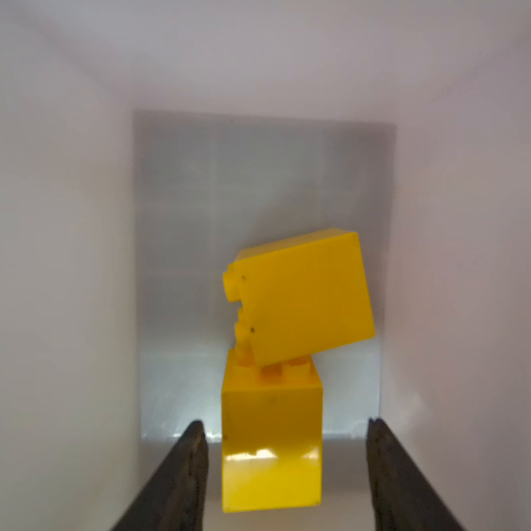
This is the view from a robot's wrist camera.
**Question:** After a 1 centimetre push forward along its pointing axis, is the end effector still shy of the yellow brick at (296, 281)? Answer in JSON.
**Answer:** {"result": true}

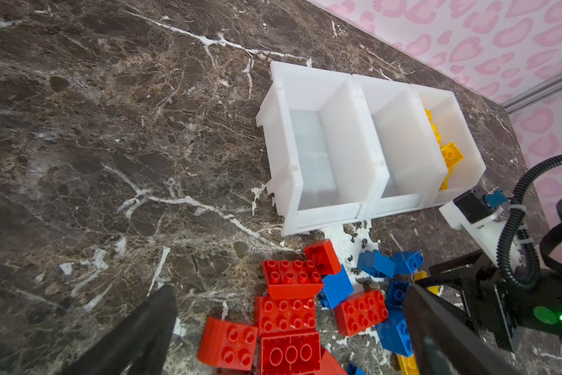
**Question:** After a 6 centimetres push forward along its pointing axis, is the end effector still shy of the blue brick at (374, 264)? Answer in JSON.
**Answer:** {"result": true}

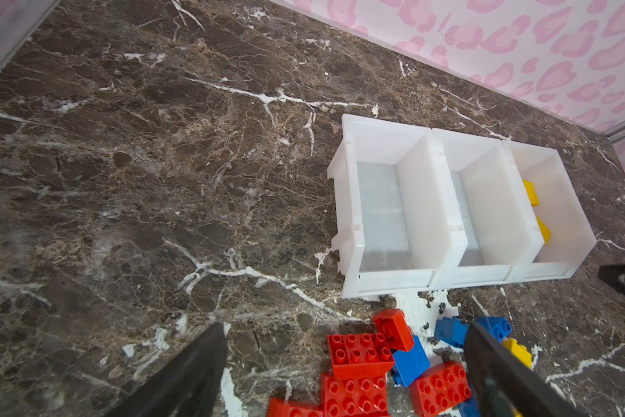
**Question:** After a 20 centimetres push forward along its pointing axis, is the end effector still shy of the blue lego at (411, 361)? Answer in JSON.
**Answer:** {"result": false}

